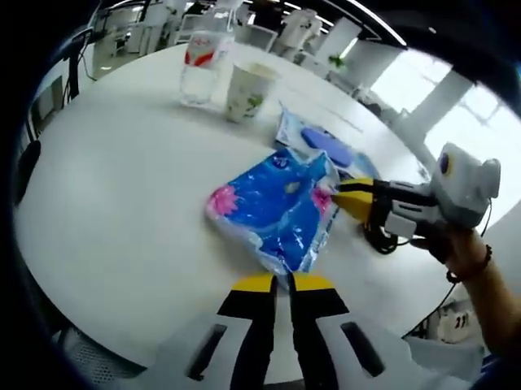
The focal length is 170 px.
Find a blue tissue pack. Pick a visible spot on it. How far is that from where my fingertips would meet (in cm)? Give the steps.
Where the fingertips would meet: at (274, 266), depth ≈ 12.4 cm
Blue tissue pack: at (273, 207), depth ≈ 16.1 cm
Ahead = object depth - fingertip depth = 16.1 - 12.4 = 3.7 cm
Right of the fingertips ≈ -0.2 cm
Down from the fingertips ≈ -4.3 cm
Distance = √(ahead² + right² + down²) = √(3.7² + (-0.2)² + (-4.3)²) = 5.7 cm
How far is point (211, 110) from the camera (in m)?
0.215
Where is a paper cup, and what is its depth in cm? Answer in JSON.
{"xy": [248, 93], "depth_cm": 18.1}
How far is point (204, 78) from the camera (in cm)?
16.9
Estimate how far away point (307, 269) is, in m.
0.149
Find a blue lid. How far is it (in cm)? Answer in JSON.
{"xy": [321, 142], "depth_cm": 27.3}
